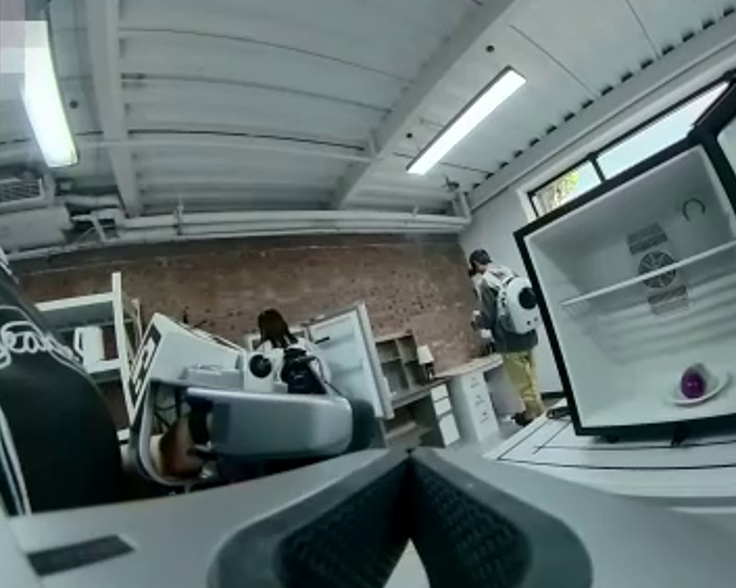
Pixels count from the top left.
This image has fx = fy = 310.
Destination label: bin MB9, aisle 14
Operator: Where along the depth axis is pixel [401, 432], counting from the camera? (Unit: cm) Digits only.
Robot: 299
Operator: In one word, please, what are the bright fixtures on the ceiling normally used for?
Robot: Lighting
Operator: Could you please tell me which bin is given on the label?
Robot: Bin MB9
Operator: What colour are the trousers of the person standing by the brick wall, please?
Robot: The trousers are yellow.
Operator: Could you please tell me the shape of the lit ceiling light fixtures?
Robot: They are long, narrow rectangles.
